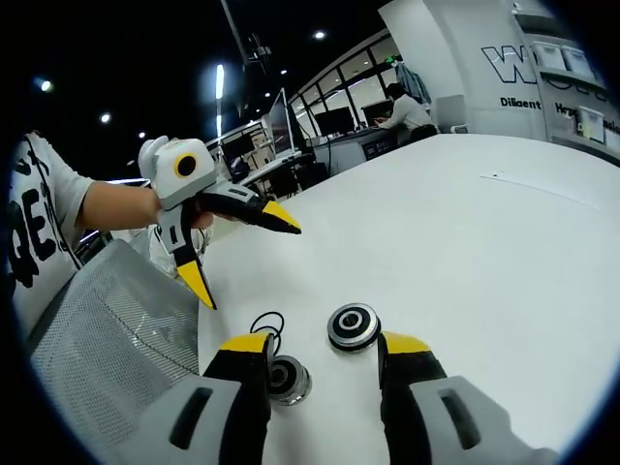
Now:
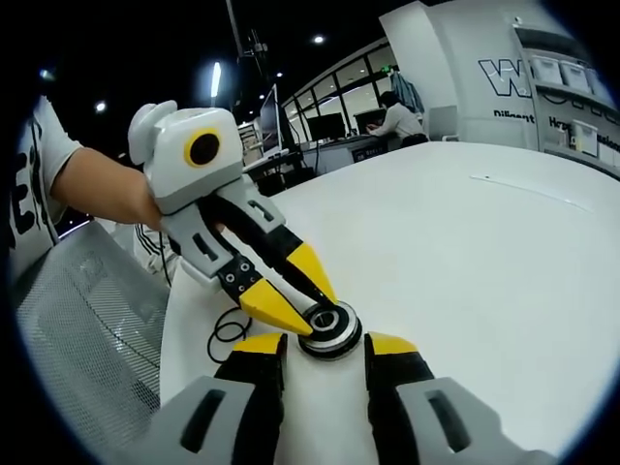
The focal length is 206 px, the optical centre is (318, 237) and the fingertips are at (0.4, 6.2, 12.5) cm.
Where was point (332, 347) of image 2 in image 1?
[358, 342]
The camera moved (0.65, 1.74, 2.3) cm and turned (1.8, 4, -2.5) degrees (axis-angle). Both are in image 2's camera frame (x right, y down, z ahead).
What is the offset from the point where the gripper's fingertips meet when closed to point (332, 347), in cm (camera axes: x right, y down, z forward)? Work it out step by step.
Match in image 1: (358, 342)
Lens distortion: too large to triangulate
Depth ≈ 11.2 cm
Right of the camera ≈ 0.8 cm
Down from the camera ≈ 6.7 cm
From the fingertips = (right, down, depth) - fingertips = (0.8, 6.7, 11.2) - (0.4, 6.2, 12.5) = (0.4, 0.5, -1.3) cm
Would closing now pinch that exact spot? yes
